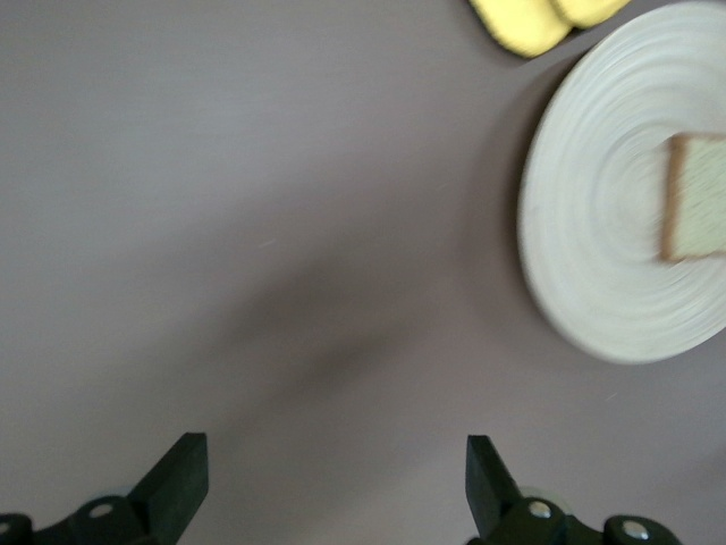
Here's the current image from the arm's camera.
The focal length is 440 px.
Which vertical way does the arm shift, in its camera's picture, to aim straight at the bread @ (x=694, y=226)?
up
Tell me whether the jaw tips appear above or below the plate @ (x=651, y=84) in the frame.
below
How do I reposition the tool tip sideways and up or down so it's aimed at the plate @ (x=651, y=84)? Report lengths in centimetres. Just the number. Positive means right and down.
25.3, -20.7
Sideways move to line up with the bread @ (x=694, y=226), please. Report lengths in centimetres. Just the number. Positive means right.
31.8
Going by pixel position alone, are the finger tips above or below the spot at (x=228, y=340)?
below
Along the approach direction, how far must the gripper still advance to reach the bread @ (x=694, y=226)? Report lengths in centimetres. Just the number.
25.4
